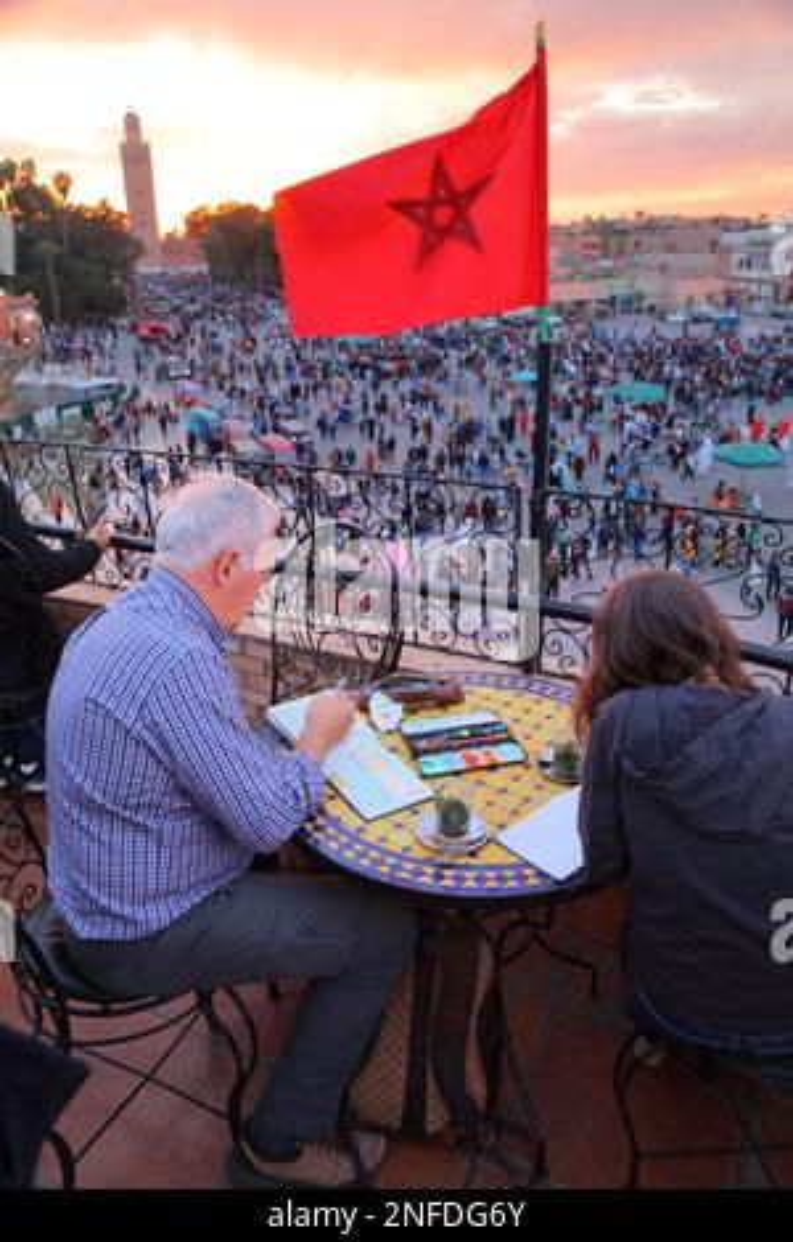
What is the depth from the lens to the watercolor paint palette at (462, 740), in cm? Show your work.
Edges: (409, 751), (513, 735)
Actual span across the line of sight ≈ 27.6 cm
Span in pixels = √((513 − 409)² + (751 − 735)²) = 105 px
Focal length ≈ 850 px
Depth = focal length × actual span ÷ span in pixels = 850 × 27.6 ÷ 105 = 223.4 cm
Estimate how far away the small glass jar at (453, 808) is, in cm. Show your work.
Edges: (454, 777), (453, 839)
Actual span across the line of sight ≈ 13.5 cm
Span in pixels = √((454 − 453)² + (839 − 777)²) = 62 px
Depth = focal length × actual span ÷ span in pixels = 850 × 13.5 ÷ 62 = 185.1 cm
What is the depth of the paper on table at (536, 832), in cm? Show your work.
Edges: (563, 791), (563, 881)
Actual span across the line of sight ≈ 19.9 cm
Span in pixels = 881 − 791 = 90 px
Depth = focal length × actual span ÷ span in pixels = 850 × 19.9 ÷ 90 = 187.9 cm
